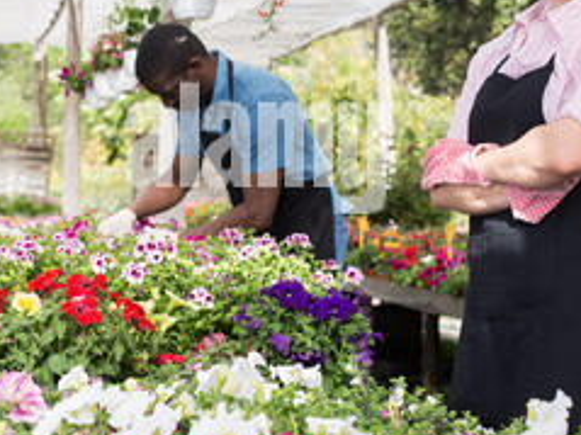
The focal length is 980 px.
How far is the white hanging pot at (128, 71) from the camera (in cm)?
704.5
